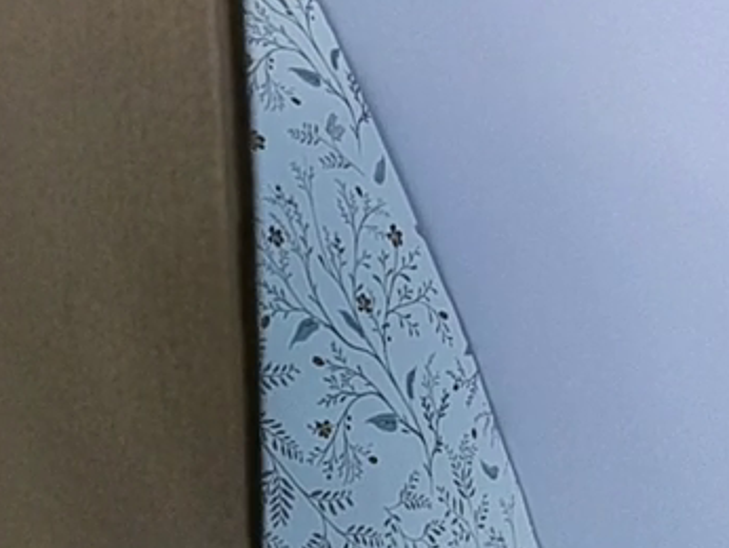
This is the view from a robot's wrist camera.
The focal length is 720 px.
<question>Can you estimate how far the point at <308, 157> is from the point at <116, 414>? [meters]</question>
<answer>roughly 0.450 m</answer>
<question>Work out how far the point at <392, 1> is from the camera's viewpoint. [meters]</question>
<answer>Maybe 0.577 m.</answer>
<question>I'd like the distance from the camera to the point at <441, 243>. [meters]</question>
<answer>I'd say 0.621 m.</answer>
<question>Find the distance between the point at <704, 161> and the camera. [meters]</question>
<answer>About 0.458 m.</answer>
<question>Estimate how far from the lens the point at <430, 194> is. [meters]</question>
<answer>0.612 m from the camera.</answer>
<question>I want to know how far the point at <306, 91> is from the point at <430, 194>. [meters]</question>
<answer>Looks like 0.136 m.</answer>
